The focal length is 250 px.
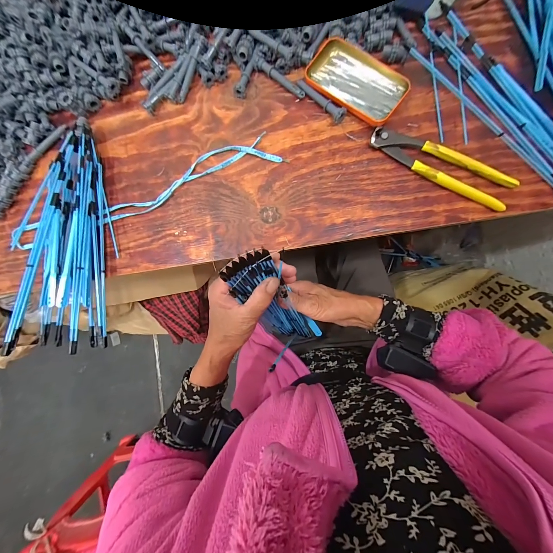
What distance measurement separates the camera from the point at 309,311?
339mm

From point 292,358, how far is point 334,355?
0.251 ft

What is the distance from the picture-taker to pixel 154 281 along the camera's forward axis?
2.031 feet

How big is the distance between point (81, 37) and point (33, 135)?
0.182m

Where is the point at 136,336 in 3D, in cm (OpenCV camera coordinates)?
(-69.9, 30.2, 124.1)

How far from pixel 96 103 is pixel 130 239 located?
0.818 feet

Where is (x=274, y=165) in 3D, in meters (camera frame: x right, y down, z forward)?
(-0.004, -0.174, 0.390)

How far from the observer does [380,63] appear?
37.2 cm

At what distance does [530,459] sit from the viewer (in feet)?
0.624

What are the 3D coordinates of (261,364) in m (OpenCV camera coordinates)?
(-0.030, 0.175, 0.493)

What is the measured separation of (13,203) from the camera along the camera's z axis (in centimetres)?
44.4

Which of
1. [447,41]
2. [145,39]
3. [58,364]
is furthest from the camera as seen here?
[58,364]

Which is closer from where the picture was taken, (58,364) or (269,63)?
(269,63)

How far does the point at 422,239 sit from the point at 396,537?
43.35 inches

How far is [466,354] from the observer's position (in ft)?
0.970

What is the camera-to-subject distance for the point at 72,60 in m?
0.415

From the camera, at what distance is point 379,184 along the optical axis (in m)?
0.372

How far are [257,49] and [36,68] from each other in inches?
14.45

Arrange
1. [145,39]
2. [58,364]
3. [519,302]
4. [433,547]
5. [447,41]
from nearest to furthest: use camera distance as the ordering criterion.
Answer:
1. [433,547]
2. [447,41]
3. [145,39]
4. [519,302]
5. [58,364]

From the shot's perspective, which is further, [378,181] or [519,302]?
[519,302]

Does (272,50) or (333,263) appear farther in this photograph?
(333,263)

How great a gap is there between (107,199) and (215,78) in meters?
0.268

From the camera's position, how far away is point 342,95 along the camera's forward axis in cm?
38.8
